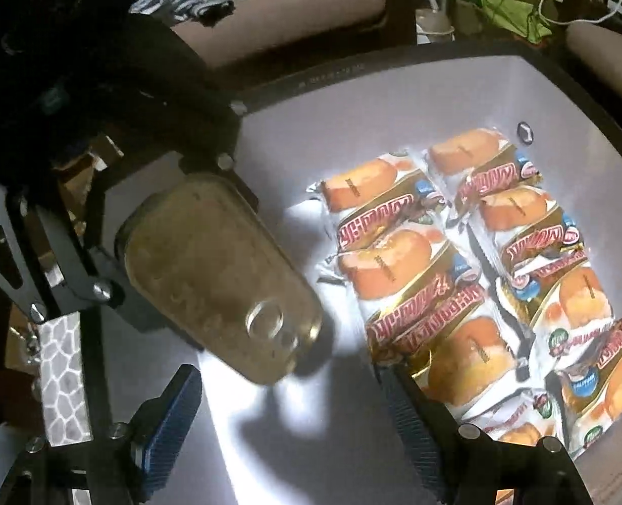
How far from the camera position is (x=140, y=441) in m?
0.062

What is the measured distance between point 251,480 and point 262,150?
0.717 ft

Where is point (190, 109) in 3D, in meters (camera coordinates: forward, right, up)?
(0.100, -0.043, 0.054)

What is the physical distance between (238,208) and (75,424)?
0.868ft

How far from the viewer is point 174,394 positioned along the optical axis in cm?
8.5

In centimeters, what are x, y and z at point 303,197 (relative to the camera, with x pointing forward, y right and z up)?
(24.3, -0.6, 4.4)

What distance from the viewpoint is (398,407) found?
9.5 centimetres

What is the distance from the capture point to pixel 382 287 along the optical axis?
0.167 meters

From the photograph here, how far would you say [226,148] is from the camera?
0.108 metres

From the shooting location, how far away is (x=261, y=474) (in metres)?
0.156

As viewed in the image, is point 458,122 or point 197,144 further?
point 458,122

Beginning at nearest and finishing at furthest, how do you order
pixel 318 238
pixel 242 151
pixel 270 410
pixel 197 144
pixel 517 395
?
pixel 197 144 < pixel 517 395 < pixel 270 410 < pixel 242 151 < pixel 318 238

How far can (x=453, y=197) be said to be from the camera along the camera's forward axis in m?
0.193

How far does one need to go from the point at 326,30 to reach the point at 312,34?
39 millimetres

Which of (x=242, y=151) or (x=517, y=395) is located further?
(x=242, y=151)

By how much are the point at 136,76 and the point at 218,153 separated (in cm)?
4.4

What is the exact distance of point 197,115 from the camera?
0.102 metres

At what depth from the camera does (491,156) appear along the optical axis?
19.2 centimetres

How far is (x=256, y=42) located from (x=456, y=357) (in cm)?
72.2

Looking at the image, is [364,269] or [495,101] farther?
[495,101]

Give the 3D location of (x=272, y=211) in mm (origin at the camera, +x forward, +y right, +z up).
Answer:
(243, -30, 33)

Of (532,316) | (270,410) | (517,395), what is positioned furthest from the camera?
(270,410)

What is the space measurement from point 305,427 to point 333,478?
0.038 m
